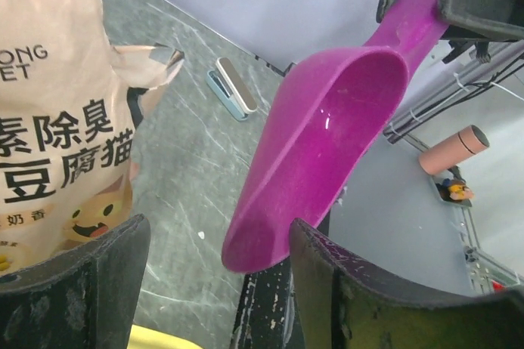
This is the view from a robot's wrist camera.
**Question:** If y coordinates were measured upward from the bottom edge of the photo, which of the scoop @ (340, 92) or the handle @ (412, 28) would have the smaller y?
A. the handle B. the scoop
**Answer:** B

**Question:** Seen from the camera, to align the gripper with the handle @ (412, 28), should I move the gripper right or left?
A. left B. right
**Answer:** B

